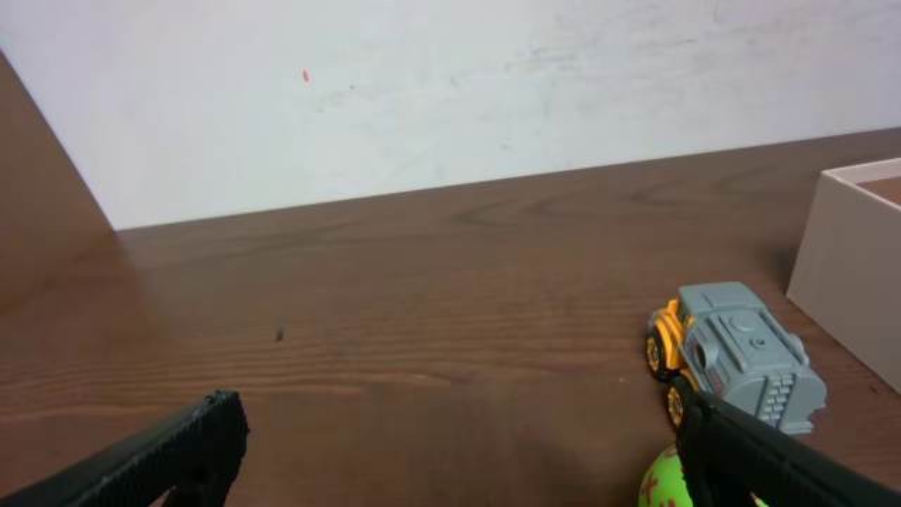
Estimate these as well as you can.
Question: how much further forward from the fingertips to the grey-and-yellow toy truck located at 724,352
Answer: Looks like 11.1 centimeters.

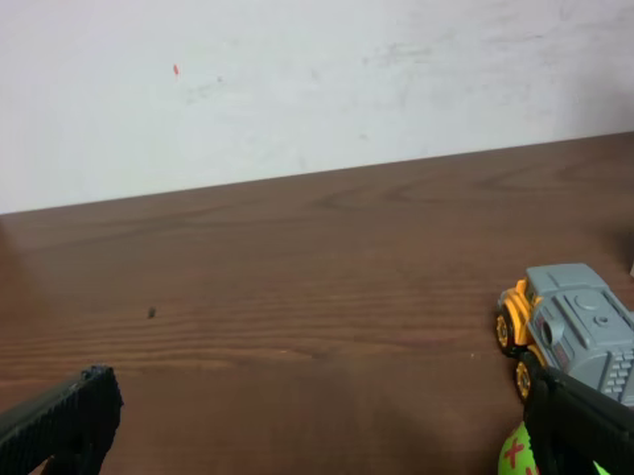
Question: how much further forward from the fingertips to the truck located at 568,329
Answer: Looks like 11.2 centimeters.

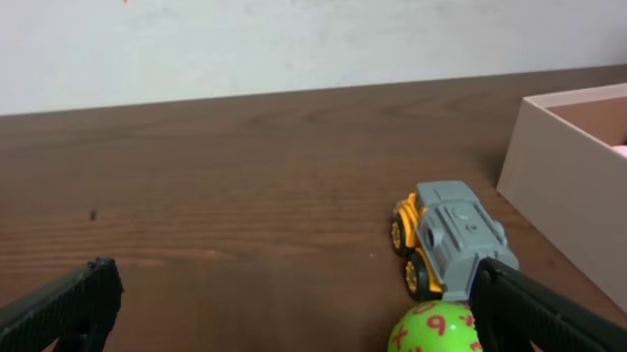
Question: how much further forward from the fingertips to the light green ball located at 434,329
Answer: Looks like 5.6 centimeters.

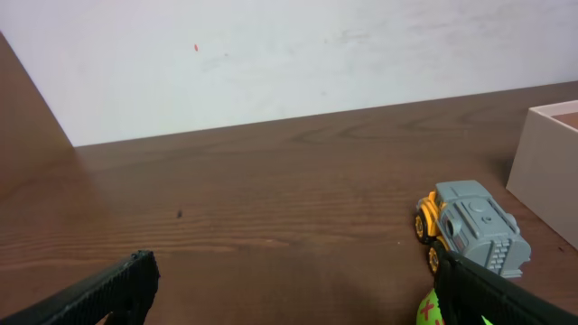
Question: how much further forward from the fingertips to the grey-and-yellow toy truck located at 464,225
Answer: Looks like 11.2 centimeters.

